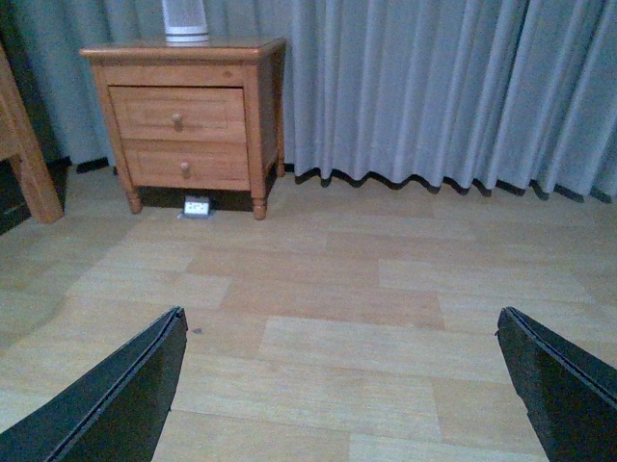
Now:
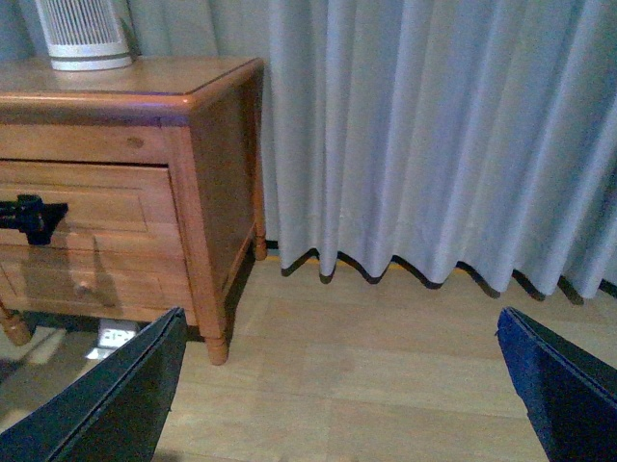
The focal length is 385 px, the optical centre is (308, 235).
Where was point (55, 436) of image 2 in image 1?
on the gripper
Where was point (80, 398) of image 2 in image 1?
on the gripper
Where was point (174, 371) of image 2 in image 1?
on the gripper
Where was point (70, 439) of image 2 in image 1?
on the gripper
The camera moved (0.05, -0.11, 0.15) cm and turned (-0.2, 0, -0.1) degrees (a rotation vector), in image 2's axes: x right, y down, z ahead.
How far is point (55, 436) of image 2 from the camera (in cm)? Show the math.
In image 1: it moves with the camera, so can't triangulate
Depth by eye ≈ 6.0 cm
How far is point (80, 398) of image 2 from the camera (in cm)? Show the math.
In image 1: it moves with the camera, so can't triangulate
Depth by eye ≈ 6.8 cm
